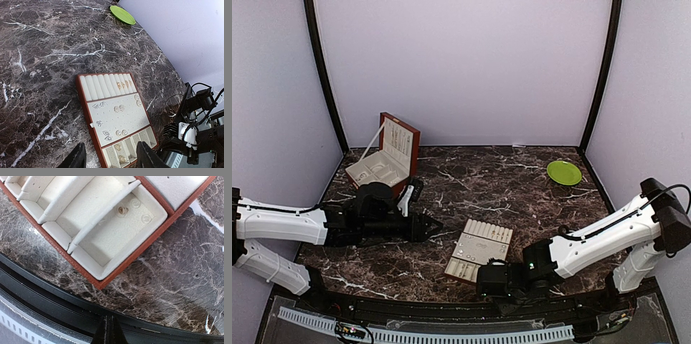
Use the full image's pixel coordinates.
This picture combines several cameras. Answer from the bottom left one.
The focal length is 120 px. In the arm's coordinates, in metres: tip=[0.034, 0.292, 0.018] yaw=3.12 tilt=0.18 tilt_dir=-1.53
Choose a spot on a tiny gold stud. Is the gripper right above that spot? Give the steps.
Tiny gold stud: at (122, 210)
Going straight down, the gripper lands at: (109, 314)
Offset right in the image: about 0.009 m
Offset up in the image: about 0.086 m
Image right, in the arm's axes = (cos(yaw), sin(yaw)) = (cos(3.12), sin(3.12)) = (-1.000, 0.022)
Image up, in the arm's axes = (-sin(yaw), cos(yaw)) = (-0.022, -1.000)
Move = offset right * image right + offset up * image up = 0.009 * (-1.000, 0.022) + 0.086 * (-0.022, -1.000) = (-0.011, -0.086) m
New position = tip + move = (0.034, 0.292) + (-0.011, -0.086) = (0.023, 0.206) m
Distance to move = sqrt((-0.011)^2 + (-0.086)^2) = 0.087 m
Lined up (within 0.02 m)? 0.087 >= 0.02, so no
